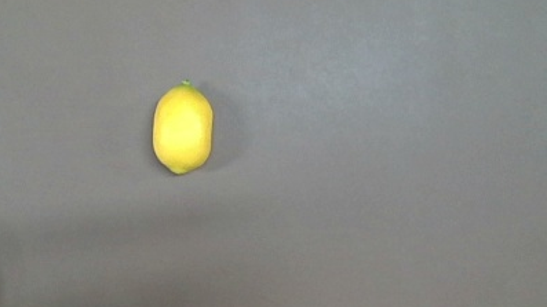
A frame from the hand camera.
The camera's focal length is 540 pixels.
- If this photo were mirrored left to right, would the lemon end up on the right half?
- Yes
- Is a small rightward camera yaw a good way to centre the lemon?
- No
